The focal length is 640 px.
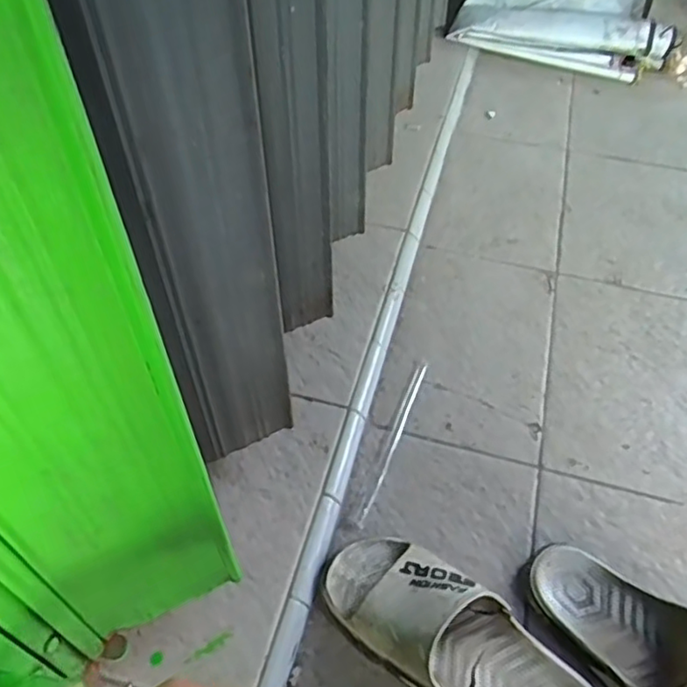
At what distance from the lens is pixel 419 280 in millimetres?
815

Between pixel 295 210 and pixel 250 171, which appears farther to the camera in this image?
pixel 295 210

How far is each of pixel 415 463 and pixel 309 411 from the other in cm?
12.0

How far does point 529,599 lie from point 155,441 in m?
0.379

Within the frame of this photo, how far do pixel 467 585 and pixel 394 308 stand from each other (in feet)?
1.134

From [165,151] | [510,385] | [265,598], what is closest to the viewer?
[165,151]

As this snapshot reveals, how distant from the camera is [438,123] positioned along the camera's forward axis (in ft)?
3.270

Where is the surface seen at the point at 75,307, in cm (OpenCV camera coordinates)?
(-11.1, -1.5, 26.3)

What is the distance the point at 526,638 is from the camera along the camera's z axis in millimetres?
531

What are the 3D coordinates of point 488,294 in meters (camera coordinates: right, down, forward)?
(0.182, -0.062, 0.802)

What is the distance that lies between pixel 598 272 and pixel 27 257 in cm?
74.5

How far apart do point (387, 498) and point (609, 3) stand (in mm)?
1036

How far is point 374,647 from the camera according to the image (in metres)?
0.527

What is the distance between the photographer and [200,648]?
1.724 ft

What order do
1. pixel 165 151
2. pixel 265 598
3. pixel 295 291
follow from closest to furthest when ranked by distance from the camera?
pixel 165 151, pixel 265 598, pixel 295 291

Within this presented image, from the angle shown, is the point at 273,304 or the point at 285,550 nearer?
the point at 273,304

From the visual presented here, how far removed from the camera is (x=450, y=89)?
1.059 m

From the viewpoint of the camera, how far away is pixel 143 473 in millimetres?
366

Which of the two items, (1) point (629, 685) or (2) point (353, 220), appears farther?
(2) point (353, 220)

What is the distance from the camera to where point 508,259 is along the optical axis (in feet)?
2.755

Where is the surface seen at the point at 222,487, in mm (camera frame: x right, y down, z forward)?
(-116, 138, 615)

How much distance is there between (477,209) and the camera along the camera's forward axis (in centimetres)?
90.8

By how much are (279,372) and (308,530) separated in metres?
0.156
